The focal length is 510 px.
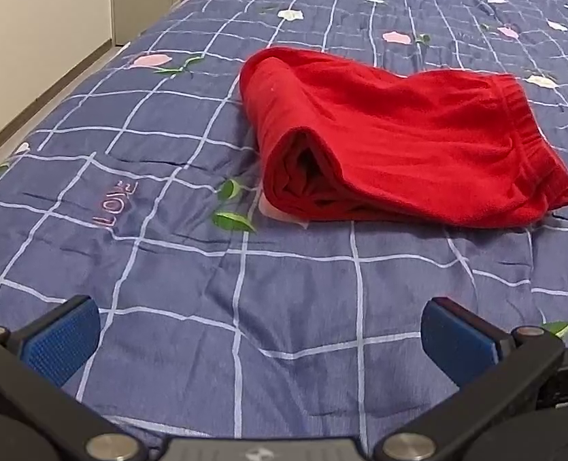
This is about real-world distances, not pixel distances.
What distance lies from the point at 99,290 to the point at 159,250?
49 millimetres

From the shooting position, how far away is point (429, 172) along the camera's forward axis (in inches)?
13.46

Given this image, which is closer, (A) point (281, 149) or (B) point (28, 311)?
(B) point (28, 311)

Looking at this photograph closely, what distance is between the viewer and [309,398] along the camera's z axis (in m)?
0.231

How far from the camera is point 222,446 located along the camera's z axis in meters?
0.064

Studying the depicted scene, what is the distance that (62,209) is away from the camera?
310 millimetres

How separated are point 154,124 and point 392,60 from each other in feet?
1.071

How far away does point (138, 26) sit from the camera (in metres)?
1.899

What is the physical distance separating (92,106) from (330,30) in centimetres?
38.6

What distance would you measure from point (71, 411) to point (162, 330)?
177 millimetres

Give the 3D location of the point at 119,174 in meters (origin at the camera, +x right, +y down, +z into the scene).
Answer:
(-0.120, -0.040, 0.354)

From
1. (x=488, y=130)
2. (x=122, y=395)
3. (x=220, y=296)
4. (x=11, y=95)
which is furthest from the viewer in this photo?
(x=11, y=95)

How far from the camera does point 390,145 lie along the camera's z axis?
365mm

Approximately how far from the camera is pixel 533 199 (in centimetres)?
33.9

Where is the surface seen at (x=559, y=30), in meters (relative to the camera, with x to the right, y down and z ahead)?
(0.574, -0.394, 0.870)

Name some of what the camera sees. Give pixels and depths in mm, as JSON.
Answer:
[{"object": "red pants", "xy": [400, 147], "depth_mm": 363}, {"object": "blue checked quilt", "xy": [305, 320], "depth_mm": 265}]

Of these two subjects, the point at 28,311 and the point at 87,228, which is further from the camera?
the point at 87,228

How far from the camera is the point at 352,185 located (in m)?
0.310
